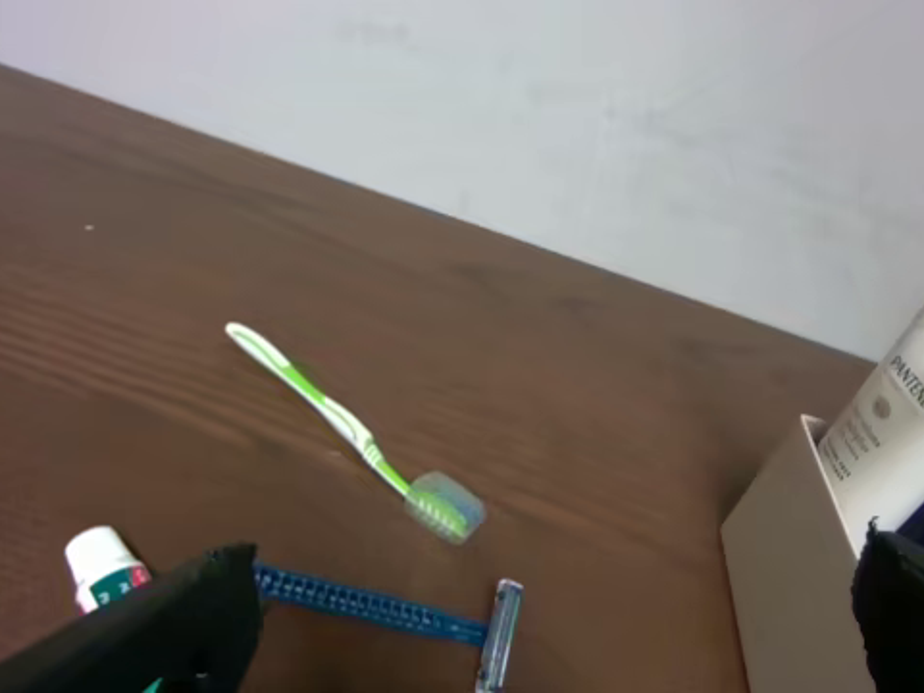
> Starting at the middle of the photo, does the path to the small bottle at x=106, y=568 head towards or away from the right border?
away from
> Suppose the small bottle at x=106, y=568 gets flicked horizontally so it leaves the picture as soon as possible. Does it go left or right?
left
